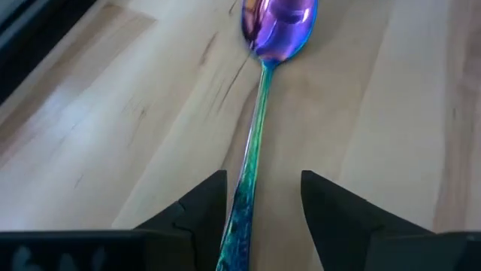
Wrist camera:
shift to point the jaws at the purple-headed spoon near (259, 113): left 0 centimetres / up 2 centimetres
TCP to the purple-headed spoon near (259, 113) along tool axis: 3 centimetres
